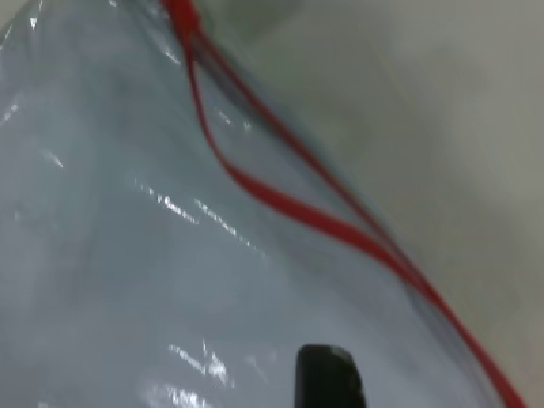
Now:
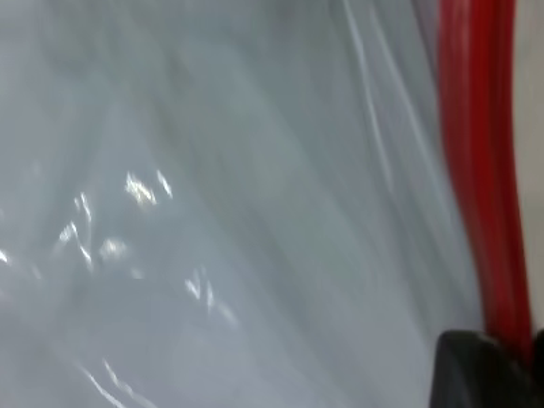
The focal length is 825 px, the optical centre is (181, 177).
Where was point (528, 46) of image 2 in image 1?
[376, 103]
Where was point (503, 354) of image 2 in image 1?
on the gripper
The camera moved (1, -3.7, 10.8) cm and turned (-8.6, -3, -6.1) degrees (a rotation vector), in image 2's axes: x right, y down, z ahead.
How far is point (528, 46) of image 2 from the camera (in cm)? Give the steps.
Same point in image 1: (376, 103)
Lens distortion: small
Without the rotation = (376, 103) rotated by (8.6, 3, 6.1) degrees = (441, -2)
Disparity in x = 441 - 528 = -87 px
Pixels from centre = 441 - 181 = 260 px
Depth = (focal length × move right - pixels from centre × move ahead) / disparity = (825 × 1 - 260 × 10.8) / (-87) = (825 - 2808) / (-87) = -1983 / (-87) = 22.8 cm
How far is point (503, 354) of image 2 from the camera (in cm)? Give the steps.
Same point in image 1: it moves with the camera, so can't triangulate
Depth by eye ≈ 11.8 cm
